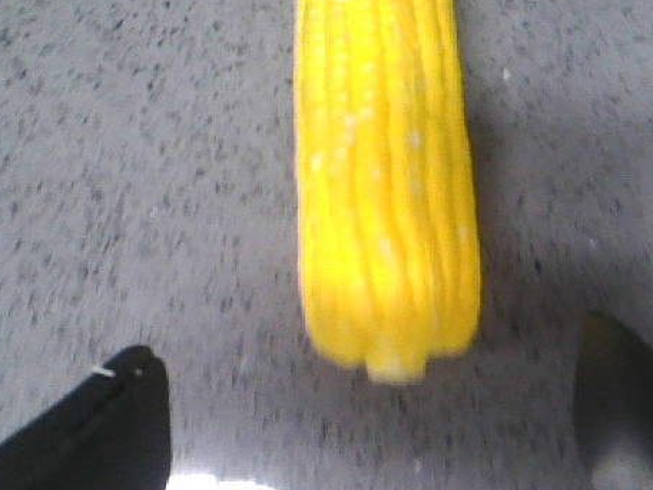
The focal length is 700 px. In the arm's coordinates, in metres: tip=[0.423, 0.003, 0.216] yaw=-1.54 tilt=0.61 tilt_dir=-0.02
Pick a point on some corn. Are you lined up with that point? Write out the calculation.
Corn: pixel (388, 244)
Spot straight below the gripper: (369, 388)
Error right in the picture: about 0.005 m
Error up in the picture: about 0.035 m
Picture right, in the arm's axes = (cos(yaw), sin(yaw)) = (cos(-1.54), sin(-1.54)) = (0.031, -1.000)
Picture up, in the arm's axes = (-sin(yaw), cos(yaw)) = (1.000, 0.031)
Move = error right * picture right + error up * picture up = 0.005 * (0.031, -1.000) + 0.035 * (1.000, 0.031) = (0.035, -0.004) m
Target = tip + move = (0.423, 0.003) + (0.035, -0.004) = (0.458, -0.001) m
Length of the move = sqrt(0.035^2 + (-0.004)^2) = 0.035 m
Lined up (within 0.02 m)? 0.035 >= 0.02, so no
